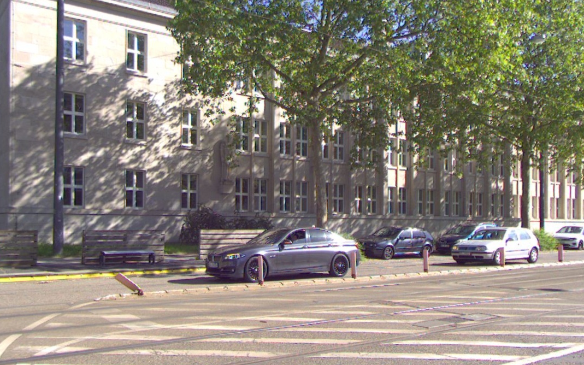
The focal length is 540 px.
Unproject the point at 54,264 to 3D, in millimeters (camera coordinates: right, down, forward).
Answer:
(-7613, 2508, 16565)

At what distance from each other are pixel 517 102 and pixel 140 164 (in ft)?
65.4

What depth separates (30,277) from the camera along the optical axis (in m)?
14.8

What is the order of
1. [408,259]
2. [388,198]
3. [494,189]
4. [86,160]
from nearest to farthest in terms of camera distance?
1. [408,259]
2. [86,160]
3. [388,198]
4. [494,189]

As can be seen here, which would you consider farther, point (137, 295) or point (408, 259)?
point (408, 259)

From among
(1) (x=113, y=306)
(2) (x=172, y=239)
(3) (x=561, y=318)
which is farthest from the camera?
(2) (x=172, y=239)

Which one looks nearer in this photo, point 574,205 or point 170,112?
point 170,112

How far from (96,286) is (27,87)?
15589 mm

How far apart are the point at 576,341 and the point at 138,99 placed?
25243 mm

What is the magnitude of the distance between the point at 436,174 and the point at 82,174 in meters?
28.3

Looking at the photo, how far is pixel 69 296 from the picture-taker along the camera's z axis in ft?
34.9

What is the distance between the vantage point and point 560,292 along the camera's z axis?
11996 millimetres

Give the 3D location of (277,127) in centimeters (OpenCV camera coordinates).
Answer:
(-99, -329, 3404)

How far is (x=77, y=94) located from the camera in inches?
1082

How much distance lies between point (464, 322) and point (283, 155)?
26719 millimetres

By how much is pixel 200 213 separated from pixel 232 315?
1908 cm

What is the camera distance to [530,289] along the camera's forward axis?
40.8 ft

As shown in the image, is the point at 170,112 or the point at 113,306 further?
the point at 170,112

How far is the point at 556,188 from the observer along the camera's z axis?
56.7m

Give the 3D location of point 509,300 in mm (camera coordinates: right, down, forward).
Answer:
(4167, 2197, 10635)

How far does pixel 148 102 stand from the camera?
2864 cm

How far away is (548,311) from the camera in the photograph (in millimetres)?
9484

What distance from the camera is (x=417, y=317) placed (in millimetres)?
8652
